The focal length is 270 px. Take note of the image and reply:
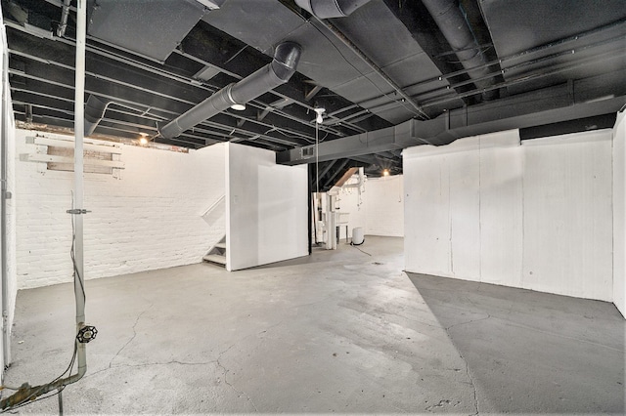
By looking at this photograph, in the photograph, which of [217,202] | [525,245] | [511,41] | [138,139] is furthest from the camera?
[217,202]

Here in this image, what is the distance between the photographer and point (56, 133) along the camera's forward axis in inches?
157

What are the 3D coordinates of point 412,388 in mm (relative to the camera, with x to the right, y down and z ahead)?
(600, 1090, 1623)

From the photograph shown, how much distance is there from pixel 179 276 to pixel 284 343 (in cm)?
290

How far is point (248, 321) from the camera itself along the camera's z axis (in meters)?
2.59

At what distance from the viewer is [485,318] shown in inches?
104

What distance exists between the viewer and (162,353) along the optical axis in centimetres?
205

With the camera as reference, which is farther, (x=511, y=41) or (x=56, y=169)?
(x=56, y=169)

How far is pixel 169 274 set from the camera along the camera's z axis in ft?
14.7

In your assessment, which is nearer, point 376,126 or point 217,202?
point 376,126

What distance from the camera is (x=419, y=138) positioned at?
11.9ft

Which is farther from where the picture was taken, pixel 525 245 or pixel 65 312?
pixel 525 245

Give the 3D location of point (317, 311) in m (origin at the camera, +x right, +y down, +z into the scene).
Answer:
(0.05, 1.10, 2.85)

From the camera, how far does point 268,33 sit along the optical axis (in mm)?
1804

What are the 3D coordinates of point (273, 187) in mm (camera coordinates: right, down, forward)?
(-808, -409, 5480)

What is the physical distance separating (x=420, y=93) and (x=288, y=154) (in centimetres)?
302

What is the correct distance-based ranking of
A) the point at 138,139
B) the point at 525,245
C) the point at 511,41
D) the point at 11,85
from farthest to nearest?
1. the point at 138,139
2. the point at 525,245
3. the point at 11,85
4. the point at 511,41

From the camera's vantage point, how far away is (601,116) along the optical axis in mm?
3156

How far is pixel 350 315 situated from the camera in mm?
2717

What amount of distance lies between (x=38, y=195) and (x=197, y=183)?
2.30 meters

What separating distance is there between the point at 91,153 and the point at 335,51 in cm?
431

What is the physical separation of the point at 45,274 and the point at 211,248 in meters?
2.48

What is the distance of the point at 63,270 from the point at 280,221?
350cm
